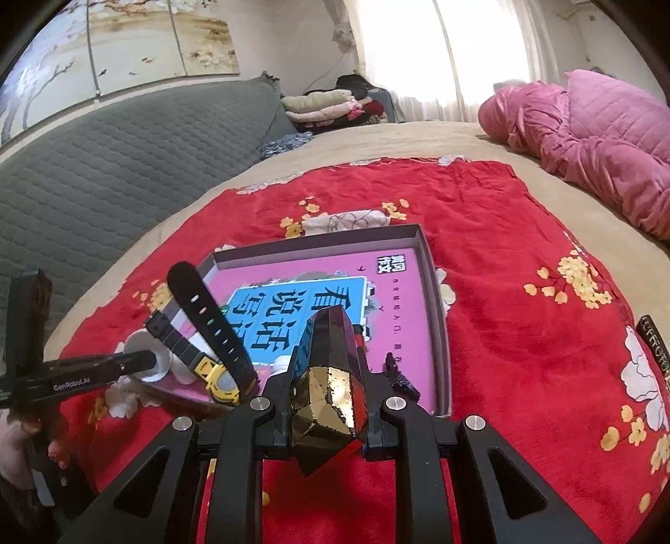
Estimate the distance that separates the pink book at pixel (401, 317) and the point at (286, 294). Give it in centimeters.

13.1

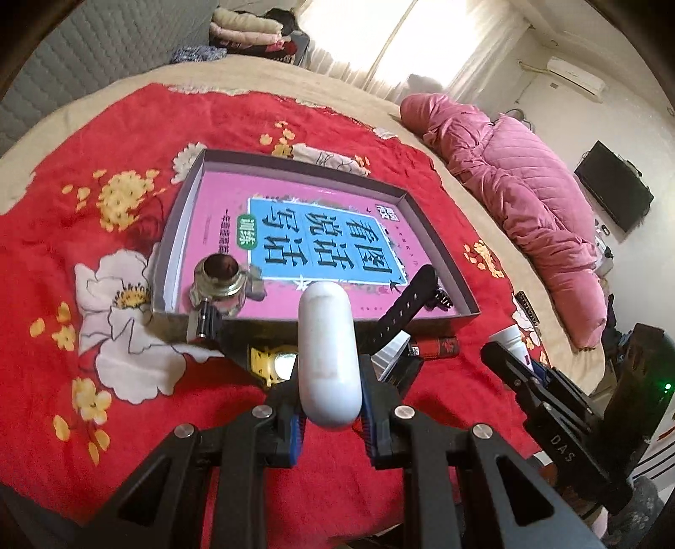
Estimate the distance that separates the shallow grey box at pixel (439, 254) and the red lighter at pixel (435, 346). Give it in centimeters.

13.3

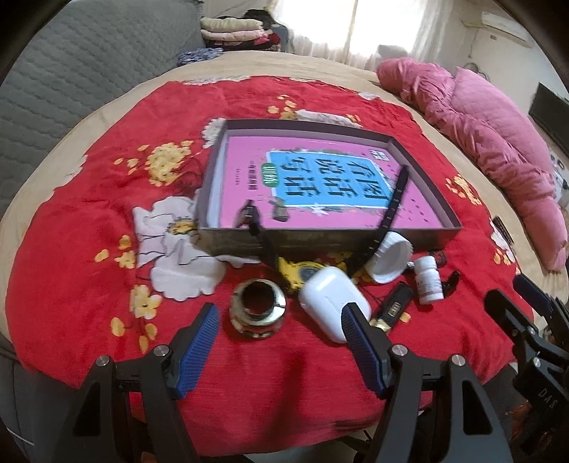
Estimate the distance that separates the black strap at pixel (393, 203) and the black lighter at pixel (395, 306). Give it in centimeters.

8.8

